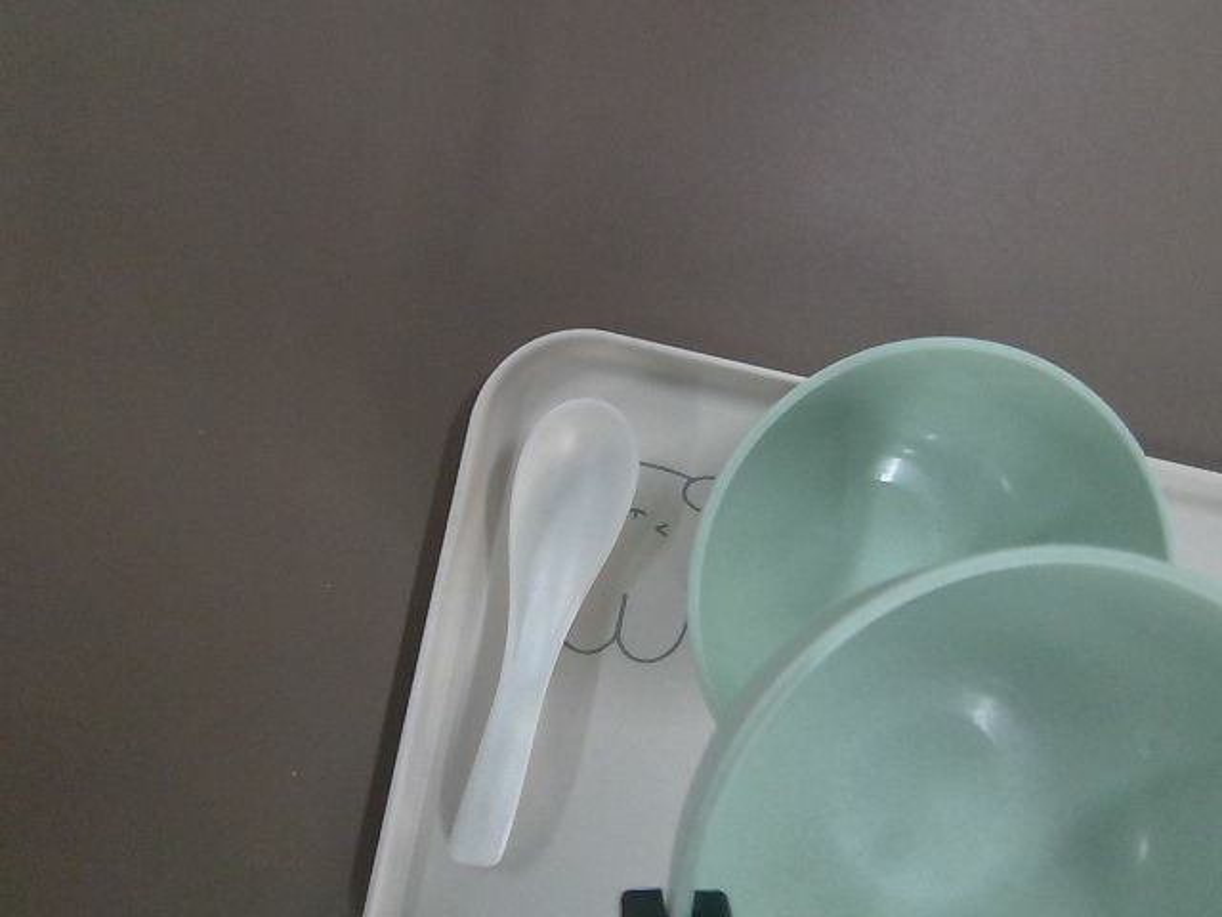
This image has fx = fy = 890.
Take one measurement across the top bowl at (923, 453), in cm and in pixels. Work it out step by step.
Actual span ≈ 12.1 cm
Edges: (692, 570), (1116, 417)
Span in the image = √((1116 - 692)² + (570 - 417)²) = 451 px
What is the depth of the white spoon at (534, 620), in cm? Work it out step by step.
Actual span ≈ 14.5 cm
Edges: (466, 861), (597, 400)
Span in the image = √((597 - 466)² + (861 - 400)²) = 479 px
Depth = focal length × actual span / span in the image = 890 × 14.5 / 479 = 26.9 cm
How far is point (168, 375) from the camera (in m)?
0.266
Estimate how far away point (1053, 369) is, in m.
0.234
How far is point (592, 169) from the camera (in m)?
0.279
